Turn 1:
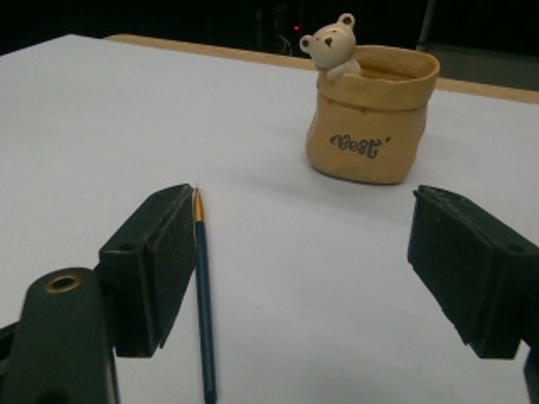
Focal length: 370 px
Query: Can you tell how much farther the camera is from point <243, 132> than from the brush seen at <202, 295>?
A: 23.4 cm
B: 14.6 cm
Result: B
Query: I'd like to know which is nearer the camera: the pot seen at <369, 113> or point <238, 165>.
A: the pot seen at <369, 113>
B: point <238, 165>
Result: A
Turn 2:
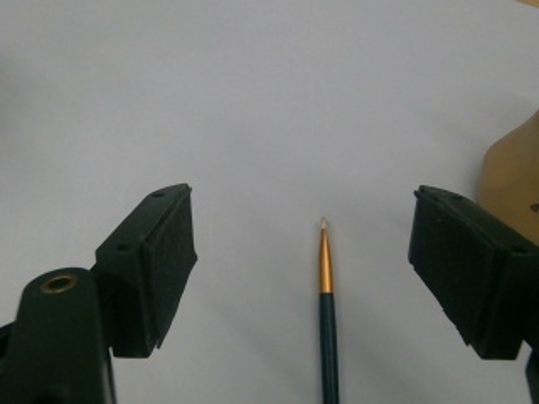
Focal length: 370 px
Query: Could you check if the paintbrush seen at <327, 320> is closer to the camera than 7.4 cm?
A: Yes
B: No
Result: B
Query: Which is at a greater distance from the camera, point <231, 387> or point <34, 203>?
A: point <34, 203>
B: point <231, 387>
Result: A
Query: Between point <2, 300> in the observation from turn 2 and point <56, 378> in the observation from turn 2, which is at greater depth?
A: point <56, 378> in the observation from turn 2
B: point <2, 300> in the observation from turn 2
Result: B
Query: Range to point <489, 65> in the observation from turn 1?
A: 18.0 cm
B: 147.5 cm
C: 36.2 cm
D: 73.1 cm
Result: B
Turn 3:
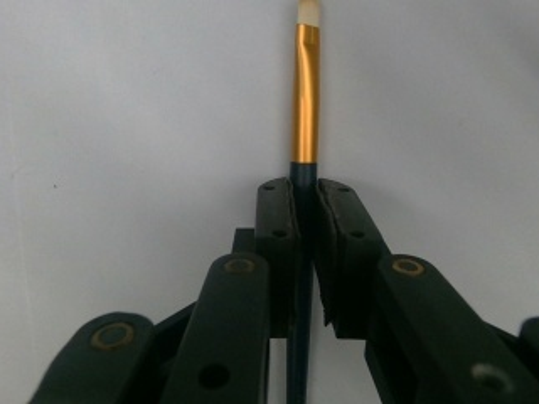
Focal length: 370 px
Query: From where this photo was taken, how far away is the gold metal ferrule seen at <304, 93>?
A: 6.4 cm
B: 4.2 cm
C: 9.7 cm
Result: C
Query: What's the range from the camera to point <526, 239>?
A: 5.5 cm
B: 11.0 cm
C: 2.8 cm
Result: B
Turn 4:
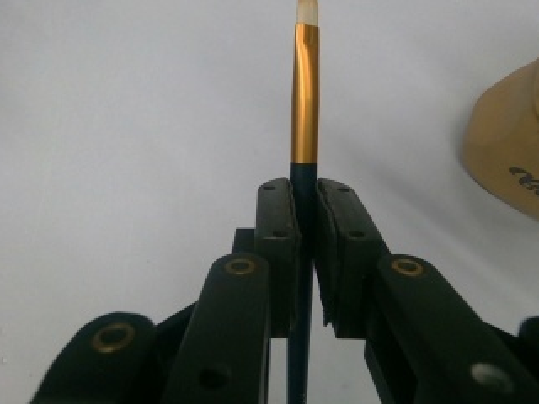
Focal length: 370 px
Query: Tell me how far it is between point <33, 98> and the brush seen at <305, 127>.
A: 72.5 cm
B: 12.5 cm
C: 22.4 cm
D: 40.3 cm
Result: C
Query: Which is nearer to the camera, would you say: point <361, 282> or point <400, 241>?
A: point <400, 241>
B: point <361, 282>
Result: B
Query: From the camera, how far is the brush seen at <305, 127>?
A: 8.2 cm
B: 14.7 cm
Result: A
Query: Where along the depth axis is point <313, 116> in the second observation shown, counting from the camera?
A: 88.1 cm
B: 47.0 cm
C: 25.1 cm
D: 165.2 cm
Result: C
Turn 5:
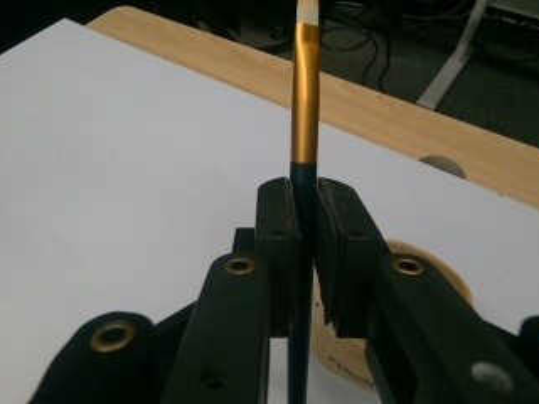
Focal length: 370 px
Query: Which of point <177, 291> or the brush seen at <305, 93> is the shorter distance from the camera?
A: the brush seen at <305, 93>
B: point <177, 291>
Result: A
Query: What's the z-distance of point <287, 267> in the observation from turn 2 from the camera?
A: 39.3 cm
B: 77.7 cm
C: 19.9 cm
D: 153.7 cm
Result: C
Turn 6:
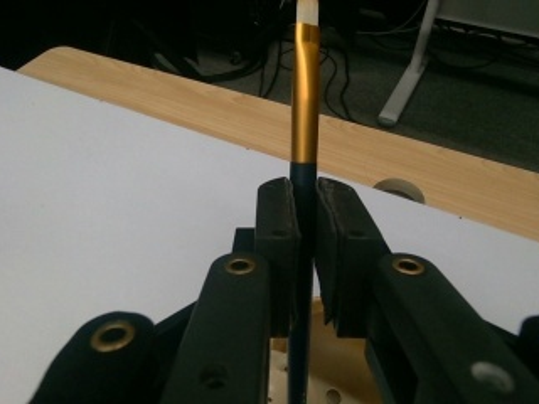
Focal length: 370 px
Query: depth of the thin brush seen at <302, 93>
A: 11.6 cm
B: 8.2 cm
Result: B
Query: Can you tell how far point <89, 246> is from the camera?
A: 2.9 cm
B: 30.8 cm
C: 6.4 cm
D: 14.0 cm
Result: B
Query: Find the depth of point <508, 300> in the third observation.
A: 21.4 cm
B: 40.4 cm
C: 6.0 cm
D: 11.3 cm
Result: D
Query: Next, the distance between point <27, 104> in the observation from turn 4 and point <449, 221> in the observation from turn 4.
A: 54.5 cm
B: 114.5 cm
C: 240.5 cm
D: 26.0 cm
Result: D
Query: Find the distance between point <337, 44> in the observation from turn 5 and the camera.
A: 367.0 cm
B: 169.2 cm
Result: B
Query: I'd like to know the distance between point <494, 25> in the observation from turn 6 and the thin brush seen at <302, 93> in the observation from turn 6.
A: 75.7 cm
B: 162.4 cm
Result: B
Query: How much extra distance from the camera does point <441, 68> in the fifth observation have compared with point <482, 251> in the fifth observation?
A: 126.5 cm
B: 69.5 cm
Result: A
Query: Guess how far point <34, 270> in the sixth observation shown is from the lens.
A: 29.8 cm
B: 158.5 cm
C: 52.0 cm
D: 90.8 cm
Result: A
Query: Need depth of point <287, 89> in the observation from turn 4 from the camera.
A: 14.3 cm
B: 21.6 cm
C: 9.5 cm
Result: B
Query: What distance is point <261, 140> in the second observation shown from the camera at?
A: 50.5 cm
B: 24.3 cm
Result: B
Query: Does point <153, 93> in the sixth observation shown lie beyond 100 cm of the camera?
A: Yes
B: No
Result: B
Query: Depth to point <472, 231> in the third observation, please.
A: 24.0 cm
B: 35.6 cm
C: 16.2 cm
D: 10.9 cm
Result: D
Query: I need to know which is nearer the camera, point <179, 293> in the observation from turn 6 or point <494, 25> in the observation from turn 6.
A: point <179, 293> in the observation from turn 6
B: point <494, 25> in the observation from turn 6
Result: A
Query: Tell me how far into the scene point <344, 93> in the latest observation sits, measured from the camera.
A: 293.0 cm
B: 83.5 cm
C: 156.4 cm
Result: C
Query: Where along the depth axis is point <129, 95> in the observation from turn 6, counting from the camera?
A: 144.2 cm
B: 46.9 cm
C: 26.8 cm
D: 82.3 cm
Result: B
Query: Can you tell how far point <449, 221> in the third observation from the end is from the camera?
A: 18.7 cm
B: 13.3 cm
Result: A
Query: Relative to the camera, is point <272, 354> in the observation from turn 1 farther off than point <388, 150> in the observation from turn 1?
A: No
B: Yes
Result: A
